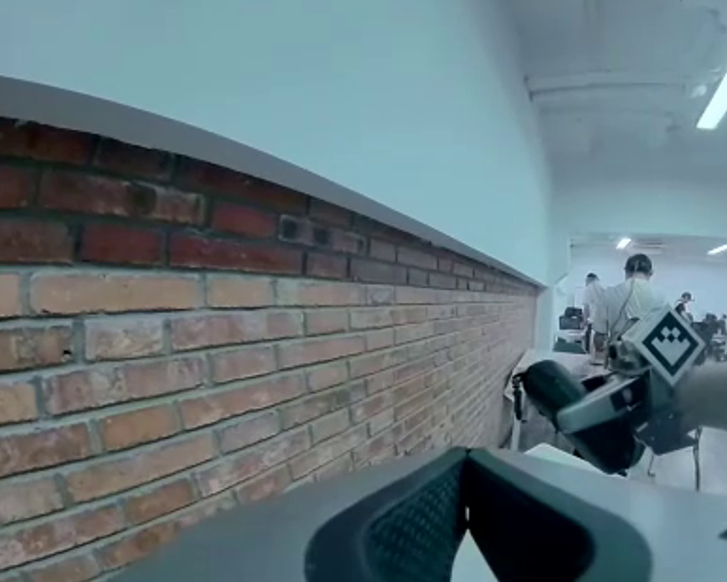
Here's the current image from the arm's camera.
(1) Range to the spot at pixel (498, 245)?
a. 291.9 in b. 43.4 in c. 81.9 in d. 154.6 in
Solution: b. 43.4 in
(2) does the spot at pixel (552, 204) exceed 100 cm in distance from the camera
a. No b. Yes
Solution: b. Yes
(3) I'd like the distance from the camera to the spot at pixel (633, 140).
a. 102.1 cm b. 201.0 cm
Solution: b. 201.0 cm
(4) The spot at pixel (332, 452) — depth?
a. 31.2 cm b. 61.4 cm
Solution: b. 61.4 cm
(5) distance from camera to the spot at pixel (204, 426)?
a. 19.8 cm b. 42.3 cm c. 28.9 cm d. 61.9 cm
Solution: b. 42.3 cm
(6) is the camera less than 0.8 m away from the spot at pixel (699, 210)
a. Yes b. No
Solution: b. No
